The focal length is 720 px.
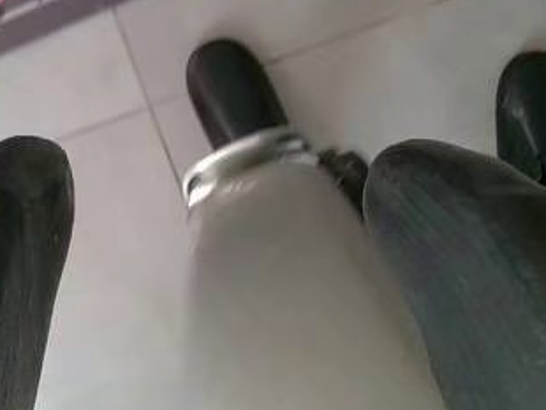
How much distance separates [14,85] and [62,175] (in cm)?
55.7

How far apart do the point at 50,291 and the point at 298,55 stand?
1.821 feet

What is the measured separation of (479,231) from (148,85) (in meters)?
0.567

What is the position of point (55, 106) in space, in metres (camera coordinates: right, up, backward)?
(-0.196, 0.089, -0.611)

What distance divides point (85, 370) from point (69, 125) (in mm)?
237

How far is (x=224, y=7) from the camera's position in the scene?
603mm

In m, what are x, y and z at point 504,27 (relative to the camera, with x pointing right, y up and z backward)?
(0.202, 0.158, -0.637)

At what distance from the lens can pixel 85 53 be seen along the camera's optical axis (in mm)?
600

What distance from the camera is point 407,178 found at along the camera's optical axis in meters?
0.093

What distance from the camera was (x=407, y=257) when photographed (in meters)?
0.094

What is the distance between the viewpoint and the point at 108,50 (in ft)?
1.974

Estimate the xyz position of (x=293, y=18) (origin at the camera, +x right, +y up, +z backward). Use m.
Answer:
(0.017, 0.165, -0.613)

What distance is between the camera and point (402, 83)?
641 mm

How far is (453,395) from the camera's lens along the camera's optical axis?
0.286 feet

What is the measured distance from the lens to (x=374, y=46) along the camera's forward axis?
0.629 m

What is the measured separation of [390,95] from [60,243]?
575mm

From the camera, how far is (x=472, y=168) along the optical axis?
0.277 ft
